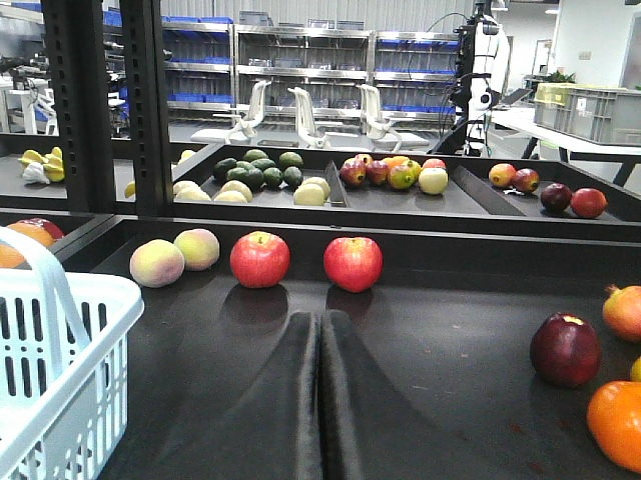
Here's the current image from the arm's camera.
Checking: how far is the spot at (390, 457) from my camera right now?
0.062m
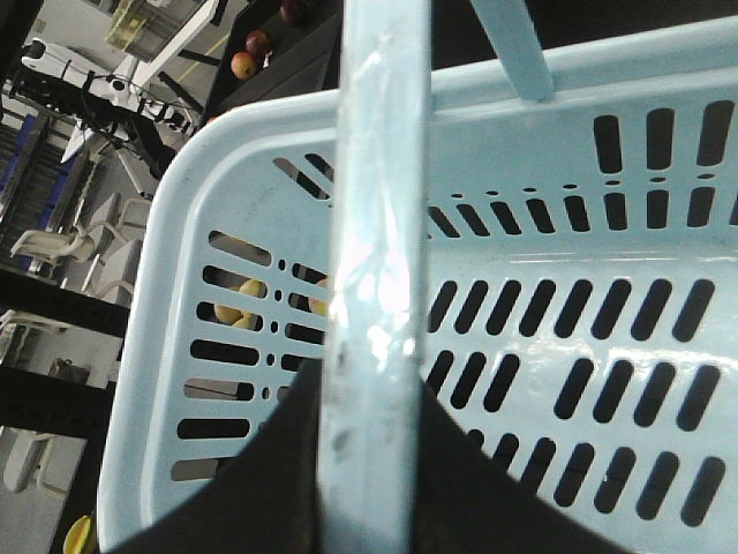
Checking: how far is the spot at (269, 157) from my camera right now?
0.243m
